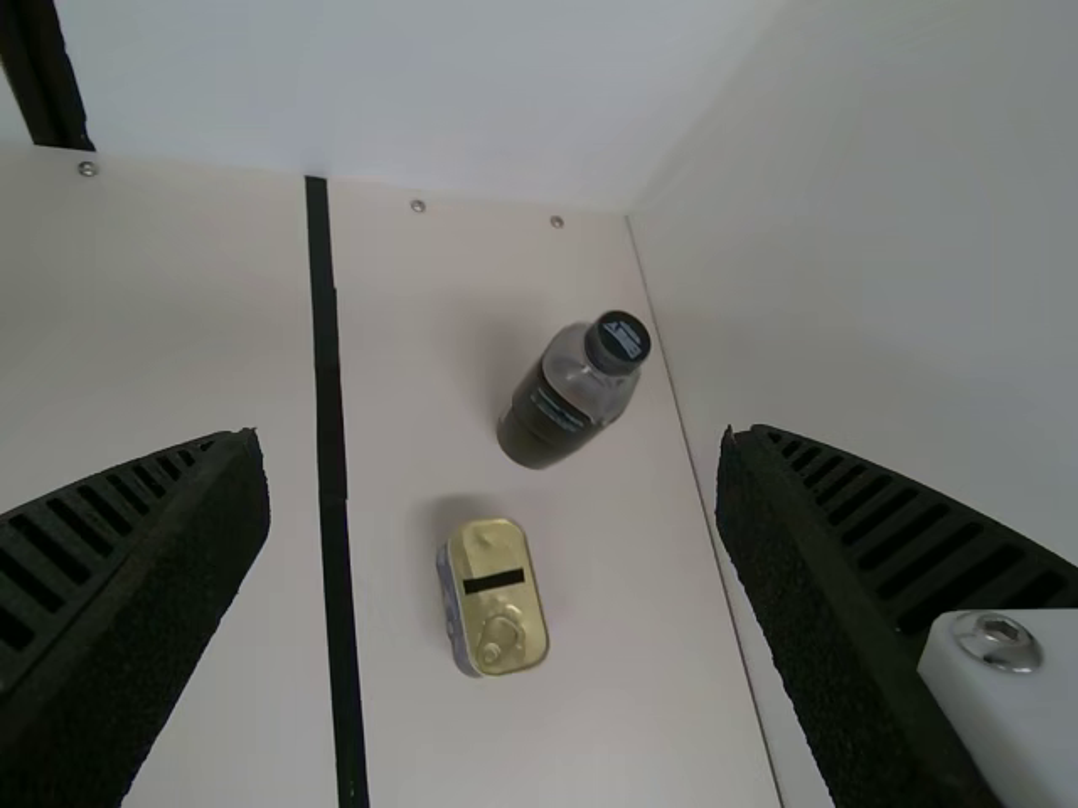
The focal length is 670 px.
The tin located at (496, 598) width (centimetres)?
6.2 cm
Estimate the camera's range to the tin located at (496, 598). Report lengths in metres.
0.437 m
